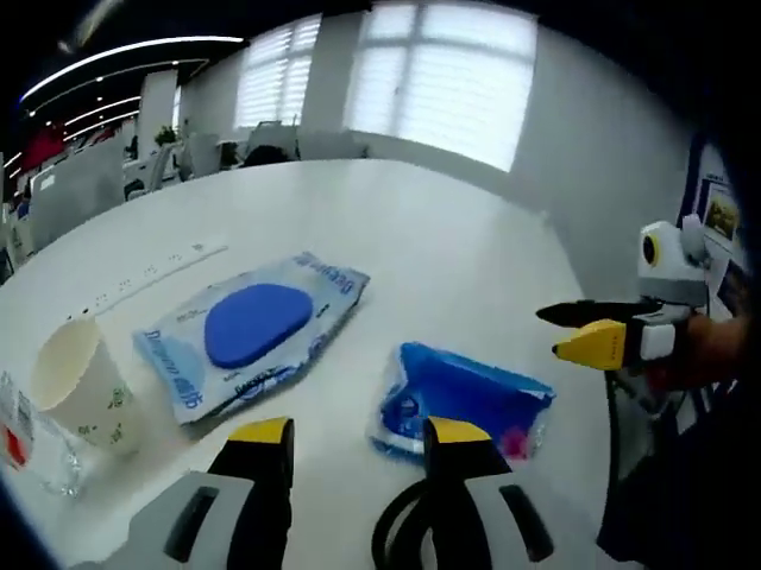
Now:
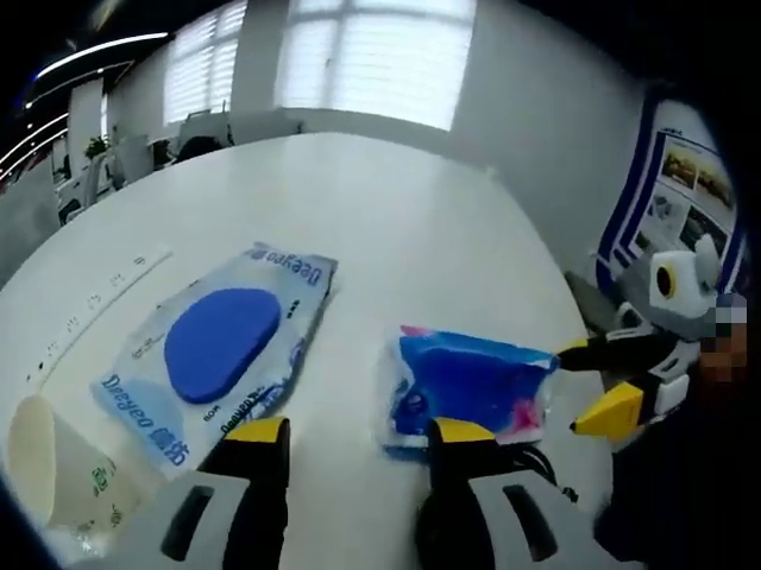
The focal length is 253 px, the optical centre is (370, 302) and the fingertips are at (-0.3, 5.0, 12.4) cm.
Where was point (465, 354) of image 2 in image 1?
[461, 370]
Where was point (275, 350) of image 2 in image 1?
[299, 340]
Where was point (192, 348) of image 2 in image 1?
[229, 324]
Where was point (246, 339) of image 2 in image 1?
[277, 325]
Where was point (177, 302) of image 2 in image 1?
[226, 286]
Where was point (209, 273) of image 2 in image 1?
[258, 269]
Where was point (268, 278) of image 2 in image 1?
[307, 282]
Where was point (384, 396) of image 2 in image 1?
[381, 396]
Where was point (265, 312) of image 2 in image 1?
[298, 309]
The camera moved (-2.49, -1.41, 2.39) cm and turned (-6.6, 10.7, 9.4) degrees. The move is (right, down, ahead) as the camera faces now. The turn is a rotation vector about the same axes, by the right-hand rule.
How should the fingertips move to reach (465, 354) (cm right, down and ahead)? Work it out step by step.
Match in image 1: (461, 370)
Lens distortion: small
Without the rotation = (461, 370) rotated by (6.6, -10.7, -9.4) degrees = (416, 326)
Shift in x = 416 - 465 = -49 px
Pixels from centre = 416 - 370 = 46 px
Depth = (focal length * move right - pixels from centre * move ahead) / shift = (253 * (-2.49) - 46 * 2.39) / (-49) = (-629.97 - 109.94) / (-49) = -739.91 / (-49) = 15.1 cm
Right of the camera ~ 6.1 cm
Down from the camera ~ 3.4 cm
From the fingertips = (right, down, depth) - fingertips = (6.1, 3.4, 15.1) - (-0.3, 5.0, 12.4) = (6.4, -1.6, 2.7) cm
If I closed now, would that point be between the fingertips? no
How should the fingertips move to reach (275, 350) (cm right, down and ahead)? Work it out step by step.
Match in image 1: (299, 340)
Lens distortion: too large to triangulate
Estimated depth ~ 17.3 cm
Right of the camera ~ -6.9 cm
Down from the camera ~ 3.6 cm
From the fingertips = (right, down, depth) - fingertips = (-6.9, 3.6, 17.3) - (-0.3, 5.0, 12.4) = (-6.6, -1.4, 4.9) cm
If I closed now, would that point be between the fingertips? no
